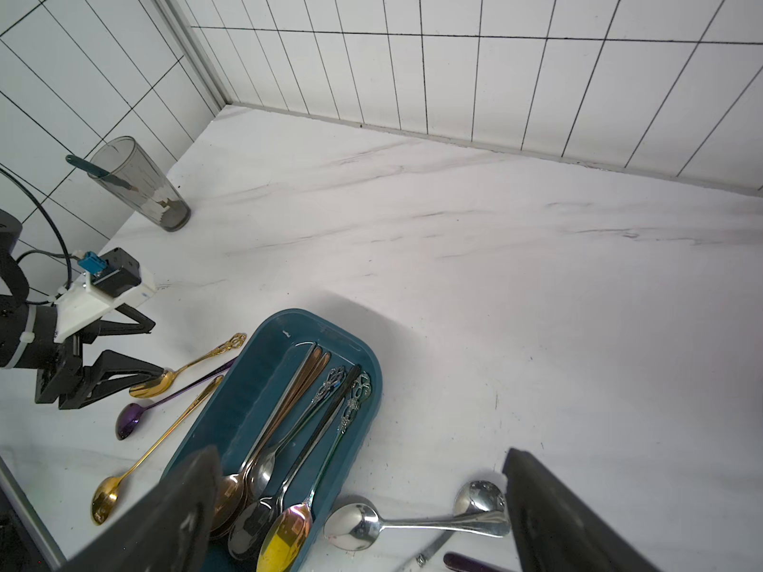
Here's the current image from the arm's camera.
**I'm trying to aim at the silver spoon at [355, 525] — tell me the sideways and up/down shift.
1. left 0.5 cm and up 23.5 cm
2. left 0.5 cm and down 23.5 cm**
2

**Still short of the purple handle at [206, 376] after the jaws advance 17 cm straight ahead?
1. No
2. Yes**
2

**Is the gripper going to be short of the silver spoon at [355, 525] even after moving 20 cm in the direction it points?
1. No
2. Yes**
1

